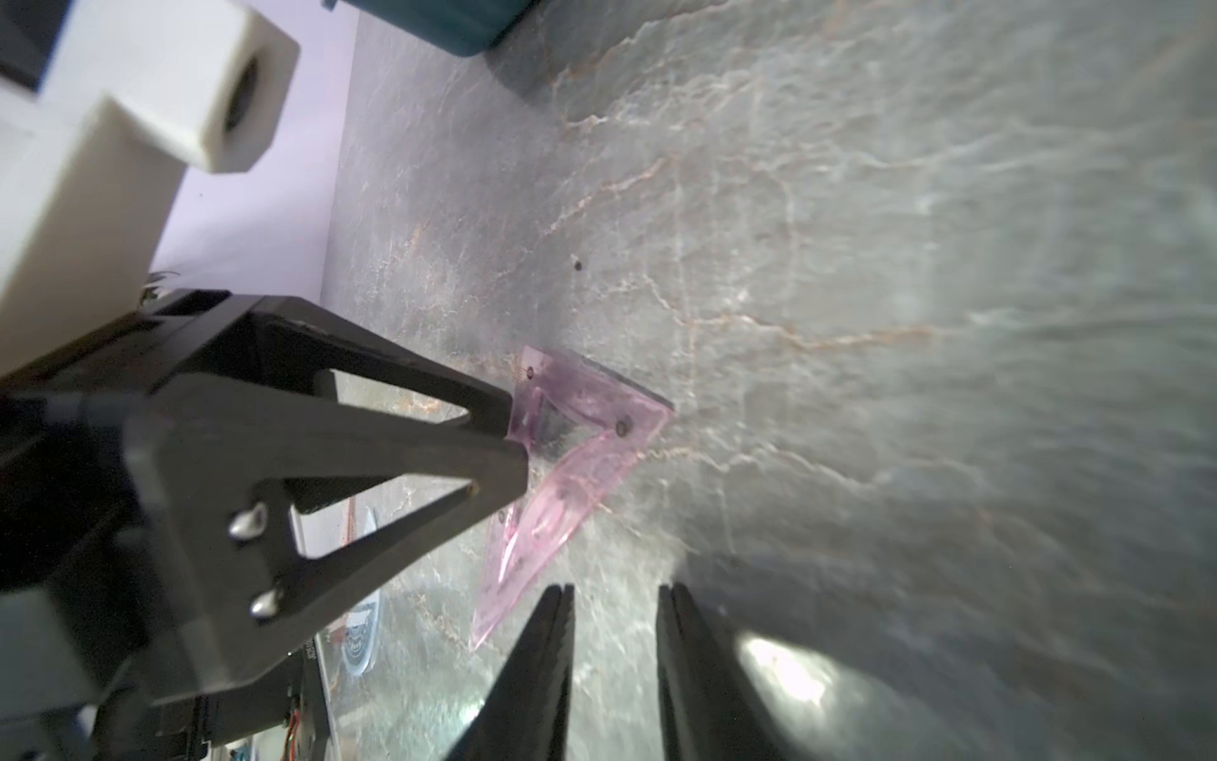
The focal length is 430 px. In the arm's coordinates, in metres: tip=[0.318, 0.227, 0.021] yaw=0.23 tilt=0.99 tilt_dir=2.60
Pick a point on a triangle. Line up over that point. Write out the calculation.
Triangle: at (579, 474)
Spot straight below the gripper: (659, 597)
Offset right in the image: about -0.031 m
Offset up in the image: about 0.026 m
Image right, in the arm's axes = (cos(yaw), sin(yaw)) = (cos(0.23), sin(0.23)) = (0.974, 0.228)
Image up, in the arm's axes = (-sin(yaw), cos(yaw)) = (-0.228, 0.974)
Move = offset right * image right + offset up * image up = -0.031 * (0.974, 0.228) + 0.026 * (-0.228, 0.974) = (-0.036, 0.018) m
New position = tip + move = (0.318, 0.227) + (-0.036, 0.018) = (0.282, 0.245) m
Length of the move = sqrt((-0.036)^2 + 0.018^2) = 0.040 m
Lined up already (within 0.02 m)? 0.040 >= 0.02, so no
